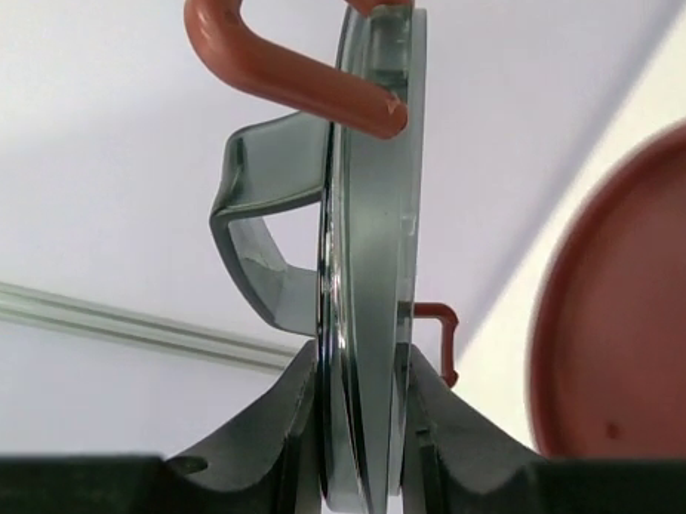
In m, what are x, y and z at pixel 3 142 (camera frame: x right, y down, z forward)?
(-0.341, -0.114, 0.602)

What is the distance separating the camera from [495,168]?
653 millimetres

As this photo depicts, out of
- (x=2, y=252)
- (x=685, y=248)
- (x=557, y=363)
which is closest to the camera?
(x=685, y=248)

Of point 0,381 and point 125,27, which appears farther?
point 0,381

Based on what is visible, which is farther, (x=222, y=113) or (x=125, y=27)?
(x=222, y=113)

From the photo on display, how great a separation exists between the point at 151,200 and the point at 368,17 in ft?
1.930

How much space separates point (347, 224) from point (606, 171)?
1.895ft

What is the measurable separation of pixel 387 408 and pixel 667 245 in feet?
0.464

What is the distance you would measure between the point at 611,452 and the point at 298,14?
482mm

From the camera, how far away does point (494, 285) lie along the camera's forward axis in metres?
0.749

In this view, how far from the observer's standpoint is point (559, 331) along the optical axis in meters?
0.241

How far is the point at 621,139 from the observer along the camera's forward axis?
587 mm

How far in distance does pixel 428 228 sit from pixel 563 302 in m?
0.454

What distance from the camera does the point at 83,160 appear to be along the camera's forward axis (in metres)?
0.617

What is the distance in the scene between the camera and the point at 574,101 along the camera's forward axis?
2.011ft

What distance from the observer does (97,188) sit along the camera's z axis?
2.089ft

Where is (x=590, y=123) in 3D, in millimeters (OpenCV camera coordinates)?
(274, -147, 628)

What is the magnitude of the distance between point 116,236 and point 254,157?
589mm

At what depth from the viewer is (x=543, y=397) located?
0.231 m

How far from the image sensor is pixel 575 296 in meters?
0.237

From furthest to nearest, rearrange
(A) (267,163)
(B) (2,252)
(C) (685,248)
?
(B) (2,252) > (C) (685,248) > (A) (267,163)

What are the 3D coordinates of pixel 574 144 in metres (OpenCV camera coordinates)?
(0.261, -0.127, 0.641)

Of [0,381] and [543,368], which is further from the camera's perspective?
[0,381]
